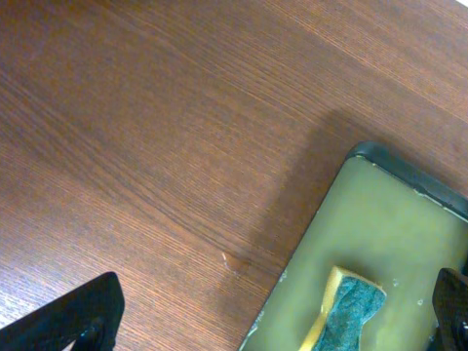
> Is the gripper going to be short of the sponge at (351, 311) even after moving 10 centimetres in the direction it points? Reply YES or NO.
YES
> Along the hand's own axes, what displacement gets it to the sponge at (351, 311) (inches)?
Go 2.7 inches to the right, 7.0 inches down and 5.7 inches forward.
